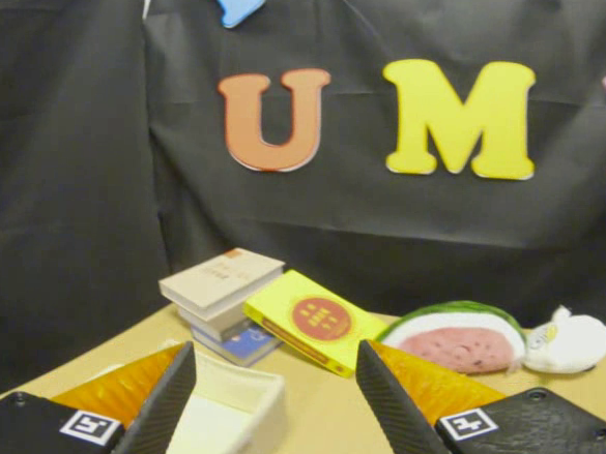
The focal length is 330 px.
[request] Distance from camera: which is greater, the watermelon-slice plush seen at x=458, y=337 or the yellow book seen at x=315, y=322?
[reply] yellow book
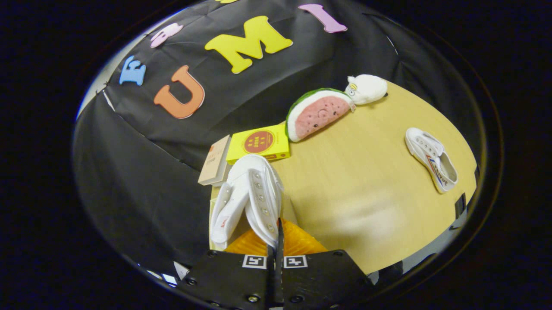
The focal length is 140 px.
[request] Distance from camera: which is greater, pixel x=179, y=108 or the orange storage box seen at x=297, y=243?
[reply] pixel x=179, y=108
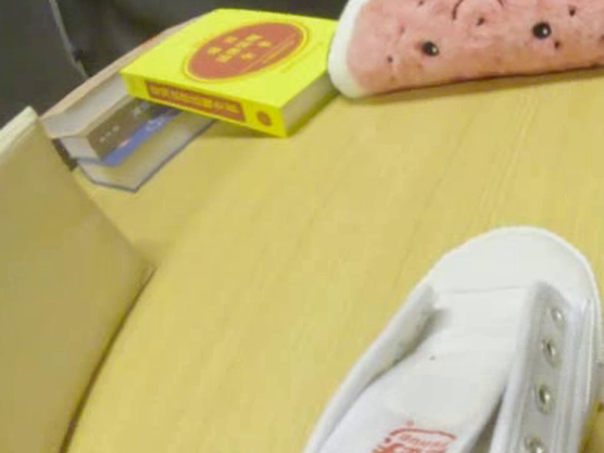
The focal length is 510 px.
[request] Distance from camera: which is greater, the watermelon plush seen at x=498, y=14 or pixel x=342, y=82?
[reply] pixel x=342, y=82
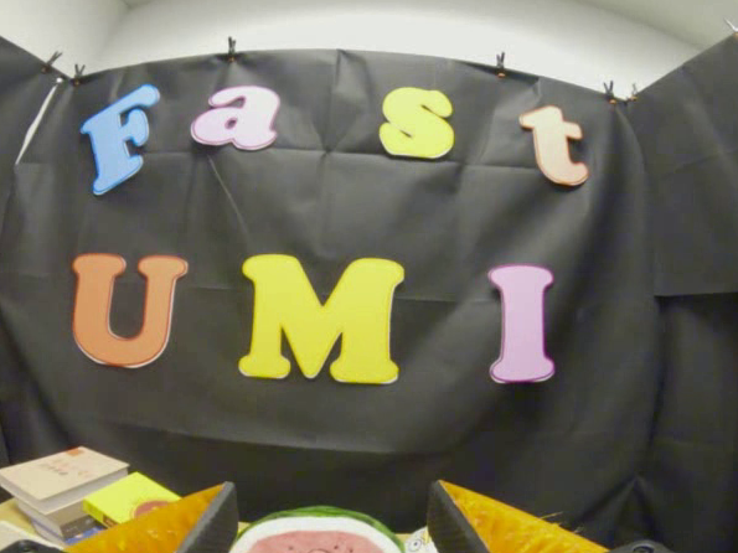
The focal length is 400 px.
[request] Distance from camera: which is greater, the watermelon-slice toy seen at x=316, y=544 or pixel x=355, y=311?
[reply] pixel x=355, y=311
